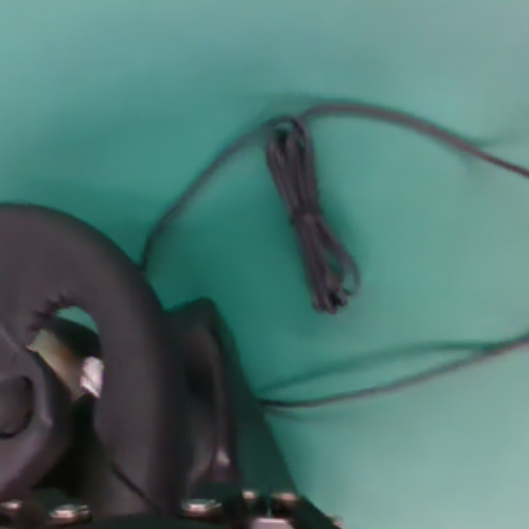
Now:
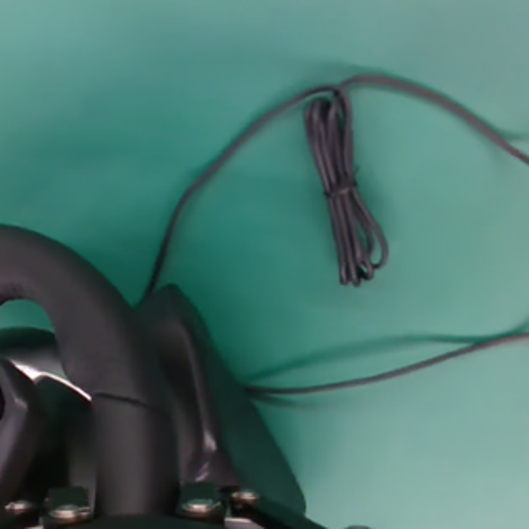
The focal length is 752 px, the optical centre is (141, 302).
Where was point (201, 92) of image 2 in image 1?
[166, 127]
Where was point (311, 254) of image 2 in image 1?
[284, 281]
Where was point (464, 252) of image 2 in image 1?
[440, 274]
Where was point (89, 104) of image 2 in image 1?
[62, 144]
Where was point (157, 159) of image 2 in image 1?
[129, 194]
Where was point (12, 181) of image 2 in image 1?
out of view
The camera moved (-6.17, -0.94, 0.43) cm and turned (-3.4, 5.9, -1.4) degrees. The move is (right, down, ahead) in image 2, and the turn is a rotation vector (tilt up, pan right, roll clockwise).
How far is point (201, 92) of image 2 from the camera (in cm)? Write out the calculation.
Same point in image 1: (166, 127)
Lens distortion: small
Without the rotation = (166, 127) rotated by (3.4, -5.9, 1.4) degrees = (93, 79)
Parallax in x = 93 - 201 = -108 px
Pixels from centre = 93 - 141 = -48 px
Depth = (focal length · move right - pixels from centre · move ahead) / parallax = (752 · (-6.17) - (-48) · 0.43) / (-108) = (-4639.84 - (-20.64)) / (-108) = -4619.2 / (-108) = 42.8 cm
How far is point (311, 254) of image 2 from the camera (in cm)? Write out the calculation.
Same point in image 1: (284, 281)
Lens distortion: small
Without the rotation = (284, 281) rotated by (3.4, -5.9, 1.4) degrees = (206, 239)
Parallax in x = 206 - 311 = -105 px
Pixels from centre = 206 - 141 = 65 px
Depth = (focal length · move right - pixels from centre · move ahead) / parallax = (752 · (-6.17) - 65 · 0.43) / (-105) = (-4639.84 - 27.95) / (-105) = -4667.79 / (-105) = 44.5 cm
